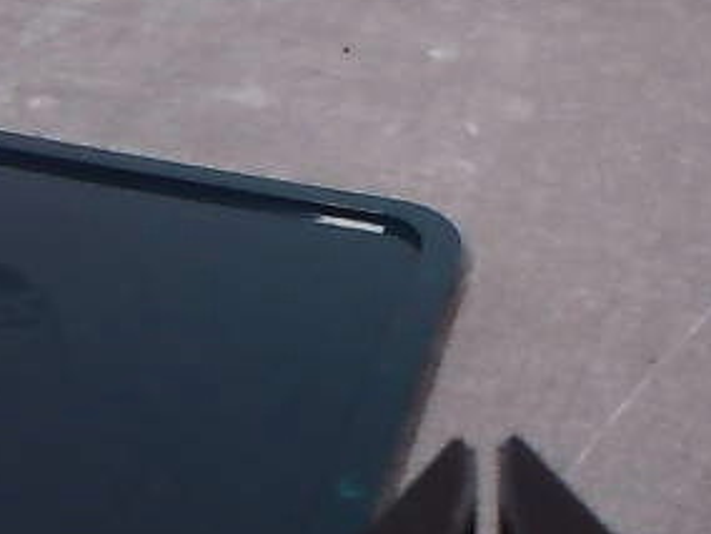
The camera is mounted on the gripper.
Q1. Along the camera's optical axis, how much farther is the point at (118,139) than the flat black tray at (36,354) in m? Format: JSON
A1. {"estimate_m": 0.095}

Q2. Please tell me the depth of the point at (351,344) as seen from the camera. Report lengths in m. Format: JSON
A2. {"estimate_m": 0.317}

Q3. Work out how far the flat black tray at (36,354) is from the point at (118,139). Report lengths in m. Format: JSON
A3. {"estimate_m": 0.117}

Q4. Is distance camera to the point at (271,437) smaller than 0.2m? Format: JSON
A4. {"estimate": false}

Q5. What distance separates the point at (577,367) from the camera in m? Format: JSON
A5. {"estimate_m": 0.317}

Q6. Range to the point at (173,470) in m? Format: JSON
A6. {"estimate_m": 0.279}

Q7. depth from camera for the point at (31,256)
Report lengths in m. Format: JSON
A7. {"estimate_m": 0.346}

